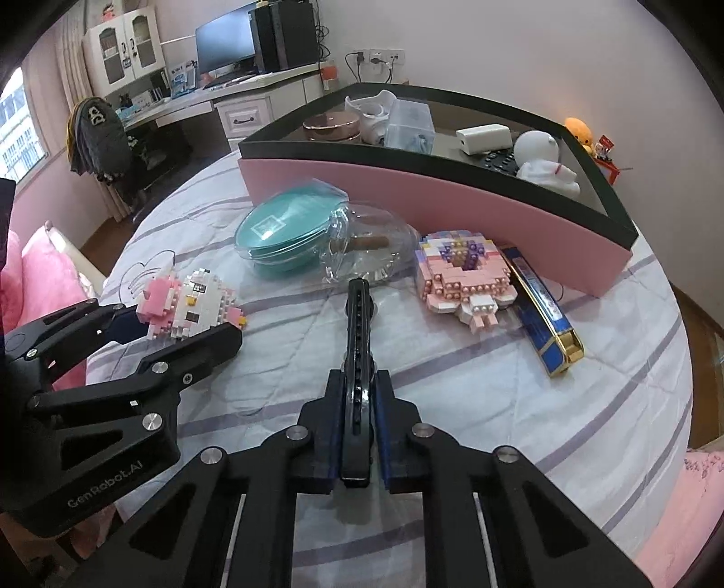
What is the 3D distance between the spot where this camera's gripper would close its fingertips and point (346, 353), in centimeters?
2.1

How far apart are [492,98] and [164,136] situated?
1.844m

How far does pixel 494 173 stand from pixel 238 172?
0.800 ft

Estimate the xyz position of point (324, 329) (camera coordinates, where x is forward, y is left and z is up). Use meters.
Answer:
(0.140, 0.016, -0.010)

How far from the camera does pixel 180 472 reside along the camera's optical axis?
2.14 inches

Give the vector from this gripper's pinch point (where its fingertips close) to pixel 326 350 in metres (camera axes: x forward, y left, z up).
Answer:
(0.003, 0.016, 0.017)

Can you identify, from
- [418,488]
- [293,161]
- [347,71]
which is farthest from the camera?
[347,71]

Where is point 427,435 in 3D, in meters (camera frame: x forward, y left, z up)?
(0.074, -0.021, -0.037)

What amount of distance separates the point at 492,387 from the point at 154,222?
306 millimetres

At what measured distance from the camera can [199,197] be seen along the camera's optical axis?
226mm

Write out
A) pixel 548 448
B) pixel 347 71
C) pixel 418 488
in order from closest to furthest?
1. pixel 418 488
2. pixel 548 448
3. pixel 347 71

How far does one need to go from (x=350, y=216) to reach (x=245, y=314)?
0.080m

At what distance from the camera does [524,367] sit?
0.120 meters

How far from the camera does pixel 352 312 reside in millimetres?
131

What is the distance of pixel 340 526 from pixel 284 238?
0.139m

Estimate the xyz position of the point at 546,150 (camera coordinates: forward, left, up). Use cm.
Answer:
(15.7, -15.2, 12.8)

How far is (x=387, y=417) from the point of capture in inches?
3.41

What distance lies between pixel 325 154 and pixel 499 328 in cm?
14.4

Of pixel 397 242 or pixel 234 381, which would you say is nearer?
pixel 234 381

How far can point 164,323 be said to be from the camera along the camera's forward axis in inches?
4.41

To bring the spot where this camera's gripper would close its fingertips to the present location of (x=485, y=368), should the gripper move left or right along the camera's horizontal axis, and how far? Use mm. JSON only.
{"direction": "right", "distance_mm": 61}

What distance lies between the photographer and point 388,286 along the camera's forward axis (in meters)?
0.154

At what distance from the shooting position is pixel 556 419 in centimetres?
10.1

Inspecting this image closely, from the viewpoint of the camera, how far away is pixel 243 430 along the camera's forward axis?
0.110m

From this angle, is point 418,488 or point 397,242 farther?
point 397,242

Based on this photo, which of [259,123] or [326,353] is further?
[259,123]

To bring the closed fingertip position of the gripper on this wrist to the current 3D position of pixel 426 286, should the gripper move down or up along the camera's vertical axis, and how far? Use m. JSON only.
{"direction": "up", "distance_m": 0.048}
